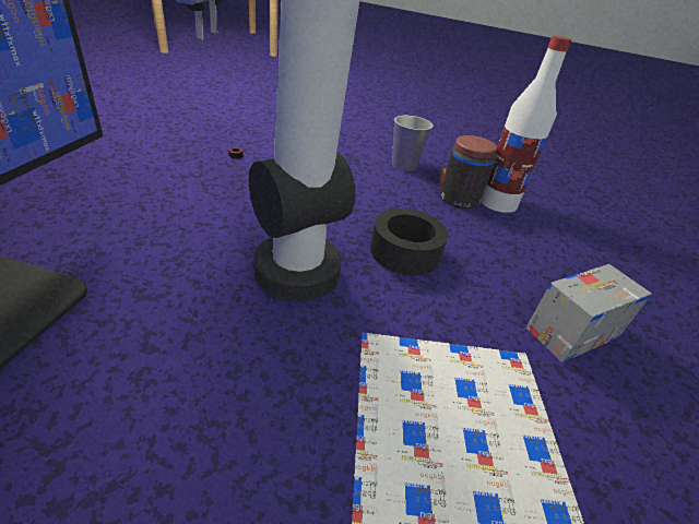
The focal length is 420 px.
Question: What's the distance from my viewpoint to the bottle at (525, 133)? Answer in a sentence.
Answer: It's about 72.3 centimeters away.

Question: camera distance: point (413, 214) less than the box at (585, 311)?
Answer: No

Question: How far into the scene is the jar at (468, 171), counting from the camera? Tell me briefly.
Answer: Estimated at 75.9 centimeters.

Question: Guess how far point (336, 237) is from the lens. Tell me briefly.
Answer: About 68.5 centimeters.

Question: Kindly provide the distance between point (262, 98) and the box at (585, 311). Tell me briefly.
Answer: Around 100.5 centimeters.

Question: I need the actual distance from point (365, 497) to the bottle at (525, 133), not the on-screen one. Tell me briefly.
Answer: Just about 62.8 centimeters.

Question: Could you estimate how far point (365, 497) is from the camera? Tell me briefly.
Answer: 37.3 centimeters or so.

